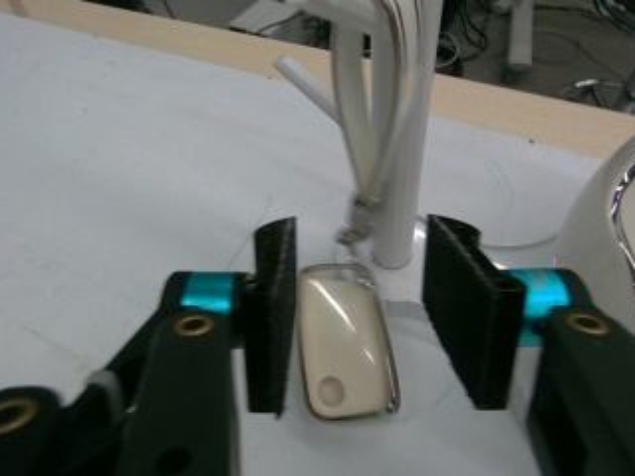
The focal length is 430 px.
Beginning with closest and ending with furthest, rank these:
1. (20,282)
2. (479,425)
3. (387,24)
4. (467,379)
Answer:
1. (467,379)
2. (387,24)
3. (479,425)
4. (20,282)

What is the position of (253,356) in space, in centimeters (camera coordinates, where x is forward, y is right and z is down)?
(8.0, -1.2, 2.2)

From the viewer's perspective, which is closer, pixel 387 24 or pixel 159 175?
pixel 387 24

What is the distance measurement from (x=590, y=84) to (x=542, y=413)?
1.67 meters

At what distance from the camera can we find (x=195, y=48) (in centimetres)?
38.8

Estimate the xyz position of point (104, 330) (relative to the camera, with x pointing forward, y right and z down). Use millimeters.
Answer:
(219, -109, 47)

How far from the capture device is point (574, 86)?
57.07 inches

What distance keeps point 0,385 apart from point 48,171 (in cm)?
15.4

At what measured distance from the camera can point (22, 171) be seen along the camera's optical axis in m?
0.30

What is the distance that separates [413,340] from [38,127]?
0.32m

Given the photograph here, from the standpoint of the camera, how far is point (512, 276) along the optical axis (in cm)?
7.7

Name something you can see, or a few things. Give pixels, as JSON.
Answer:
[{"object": "white upright pole", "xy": [403, 149]}]

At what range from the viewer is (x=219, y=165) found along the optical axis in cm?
28.6

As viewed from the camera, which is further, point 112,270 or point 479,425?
point 112,270

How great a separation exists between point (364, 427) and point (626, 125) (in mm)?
276

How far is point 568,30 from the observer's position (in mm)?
1684

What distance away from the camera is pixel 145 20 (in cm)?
43.2

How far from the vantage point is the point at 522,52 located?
1.55 m
